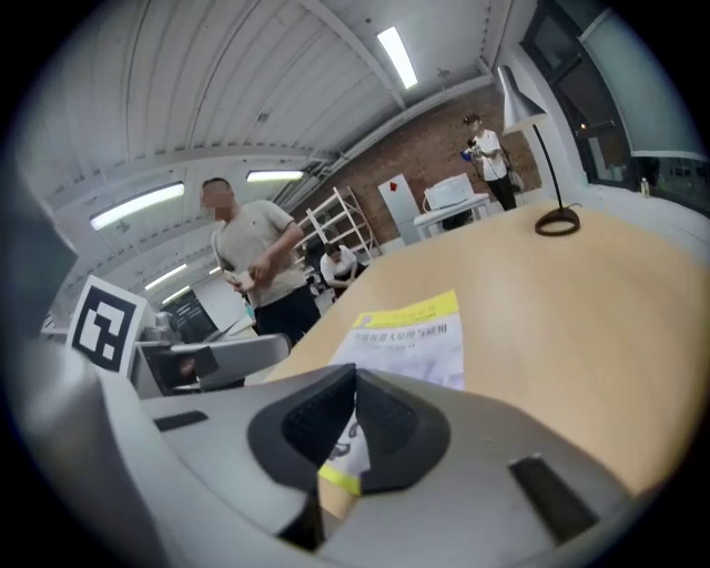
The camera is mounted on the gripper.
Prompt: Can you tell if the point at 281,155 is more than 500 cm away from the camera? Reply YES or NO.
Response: NO

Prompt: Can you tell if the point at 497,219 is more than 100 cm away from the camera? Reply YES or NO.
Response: NO

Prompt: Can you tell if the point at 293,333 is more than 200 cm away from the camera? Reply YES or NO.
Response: NO

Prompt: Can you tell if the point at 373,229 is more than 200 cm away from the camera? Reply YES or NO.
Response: YES

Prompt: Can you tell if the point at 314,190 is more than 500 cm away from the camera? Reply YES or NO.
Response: NO

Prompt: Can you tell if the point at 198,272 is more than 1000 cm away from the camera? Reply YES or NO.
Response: NO

